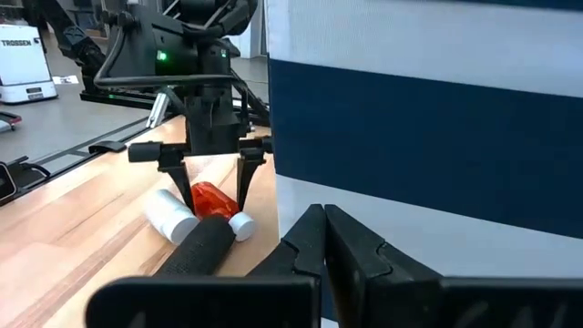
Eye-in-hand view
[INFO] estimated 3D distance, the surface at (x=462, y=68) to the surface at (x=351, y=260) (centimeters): 9
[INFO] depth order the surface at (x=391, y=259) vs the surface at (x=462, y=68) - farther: surface at (x=462, y=68)
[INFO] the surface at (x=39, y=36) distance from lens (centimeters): 319
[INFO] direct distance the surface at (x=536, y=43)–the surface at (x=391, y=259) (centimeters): 10
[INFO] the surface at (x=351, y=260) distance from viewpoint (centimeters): 7
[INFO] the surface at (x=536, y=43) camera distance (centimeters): 10
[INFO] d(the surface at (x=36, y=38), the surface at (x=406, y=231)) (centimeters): 437
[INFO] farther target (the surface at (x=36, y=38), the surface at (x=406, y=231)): surface at (x=36, y=38)
